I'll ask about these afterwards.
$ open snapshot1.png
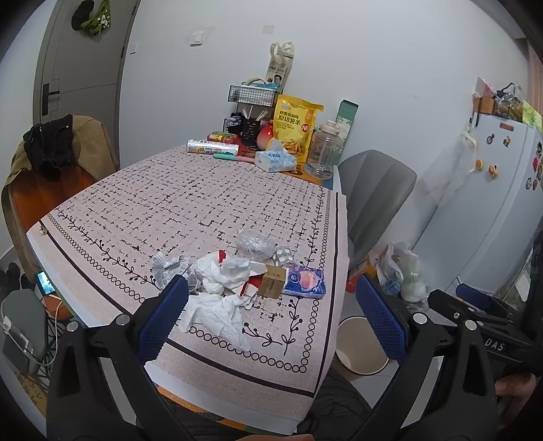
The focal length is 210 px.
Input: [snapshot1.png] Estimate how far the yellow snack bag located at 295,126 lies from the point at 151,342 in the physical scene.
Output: Approximately 905 millimeters.
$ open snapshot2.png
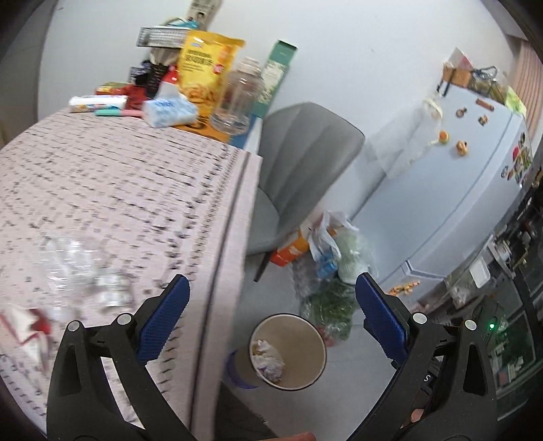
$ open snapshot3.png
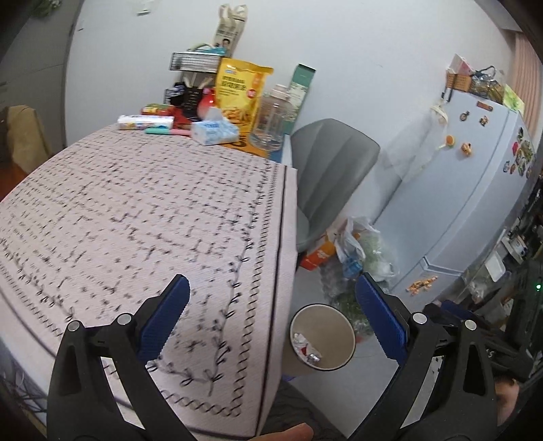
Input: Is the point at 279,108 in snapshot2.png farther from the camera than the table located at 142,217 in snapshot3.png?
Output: Yes.
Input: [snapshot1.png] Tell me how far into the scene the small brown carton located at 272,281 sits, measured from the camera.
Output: Approximately 288 millimeters.
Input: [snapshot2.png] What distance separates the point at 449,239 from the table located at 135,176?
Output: Approximately 1027 millimeters.
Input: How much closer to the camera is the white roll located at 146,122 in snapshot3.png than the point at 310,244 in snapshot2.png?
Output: 575 millimeters.
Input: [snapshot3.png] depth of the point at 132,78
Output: Approximately 856 millimeters.
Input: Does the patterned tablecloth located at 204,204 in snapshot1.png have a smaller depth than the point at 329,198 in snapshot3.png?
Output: Yes.
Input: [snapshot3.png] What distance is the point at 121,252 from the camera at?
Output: Approximately 243 millimeters.
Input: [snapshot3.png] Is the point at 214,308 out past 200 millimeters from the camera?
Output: Yes.
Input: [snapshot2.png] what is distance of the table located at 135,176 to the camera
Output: Approximately 297 millimeters.
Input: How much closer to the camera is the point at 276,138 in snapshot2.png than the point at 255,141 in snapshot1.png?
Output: 137 millimeters.
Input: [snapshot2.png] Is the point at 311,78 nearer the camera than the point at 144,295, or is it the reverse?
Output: The point at 144,295.
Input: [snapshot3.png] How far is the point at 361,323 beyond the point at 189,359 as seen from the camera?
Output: Approximately 749 millimeters.
